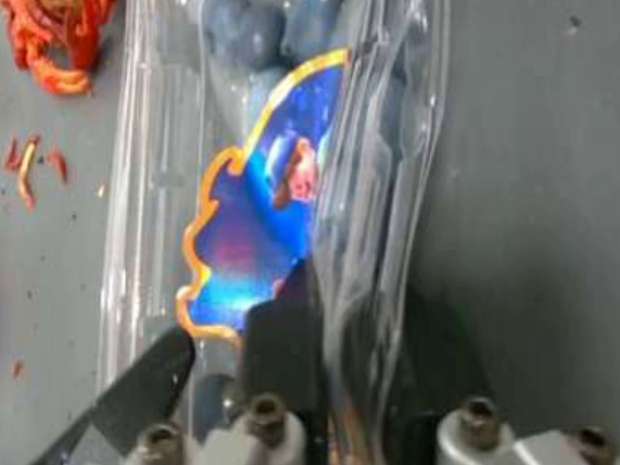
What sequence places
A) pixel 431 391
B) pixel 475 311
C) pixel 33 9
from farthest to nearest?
pixel 33 9 > pixel 475 311 > pixel 431 391

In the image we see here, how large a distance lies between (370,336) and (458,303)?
23 mm

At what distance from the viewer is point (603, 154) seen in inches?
4.32

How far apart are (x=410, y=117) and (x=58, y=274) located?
0.17 metres

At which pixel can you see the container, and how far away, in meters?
(267, 49), 0.154 meters

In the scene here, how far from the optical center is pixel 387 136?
4.95 inches

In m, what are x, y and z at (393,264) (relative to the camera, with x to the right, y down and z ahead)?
(0.019, 0.006, 0.118)

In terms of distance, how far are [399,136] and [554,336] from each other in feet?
0.16

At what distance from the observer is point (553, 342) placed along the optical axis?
107mm

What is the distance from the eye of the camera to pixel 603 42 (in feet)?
0.38

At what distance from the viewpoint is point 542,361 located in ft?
0.35

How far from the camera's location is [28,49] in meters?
0.27

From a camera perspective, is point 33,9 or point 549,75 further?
point 33,9

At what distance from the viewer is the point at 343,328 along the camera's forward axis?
112 millimetres

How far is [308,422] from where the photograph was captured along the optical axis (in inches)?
3.50

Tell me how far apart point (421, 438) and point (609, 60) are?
7.3cm

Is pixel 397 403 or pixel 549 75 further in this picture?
pixel 549 75

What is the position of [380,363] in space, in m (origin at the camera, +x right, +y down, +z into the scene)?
(0.015, 0.021, 0.109)
